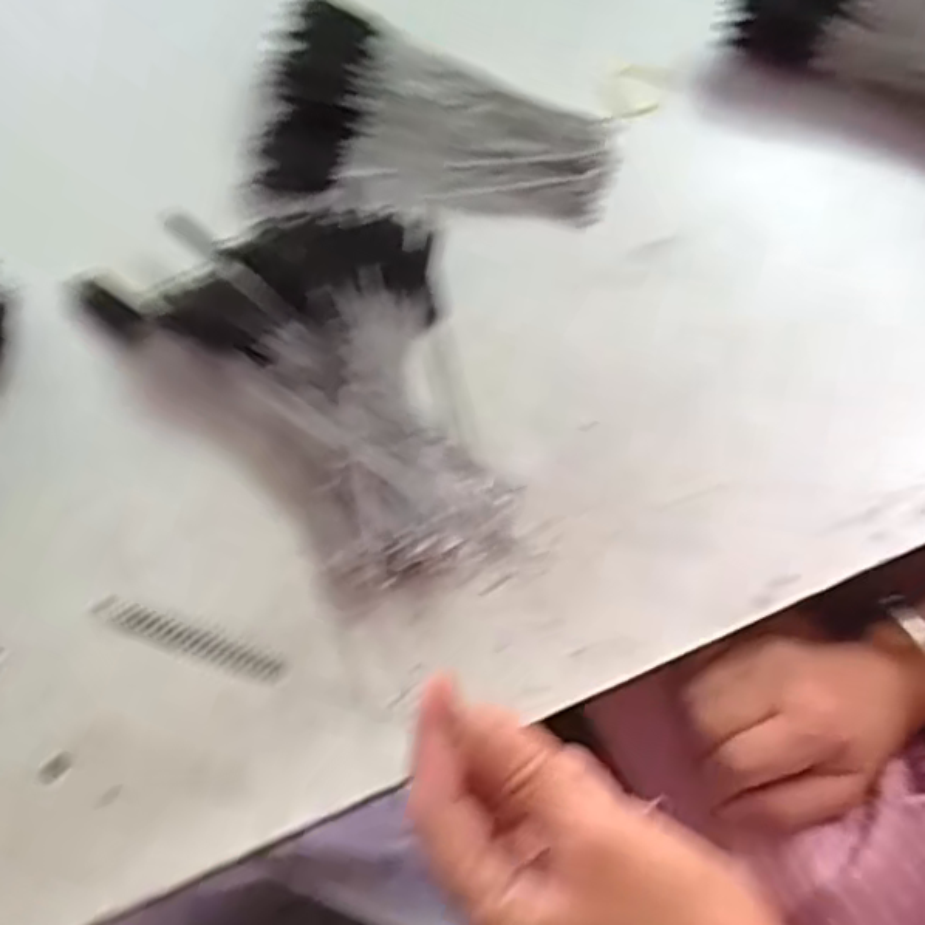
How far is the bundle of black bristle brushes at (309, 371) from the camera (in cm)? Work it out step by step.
Endpoints: (169, 214), (493, 560)
Actual size ≈ 23.0 cm
Size in the image = √((493 − 169)² + (560 − 214)²) = 474 px
Focal length ≈ 930 px
Depth = focal length × actual size / size in the image = 930 × 23.0 / 474 = 45.1 cm
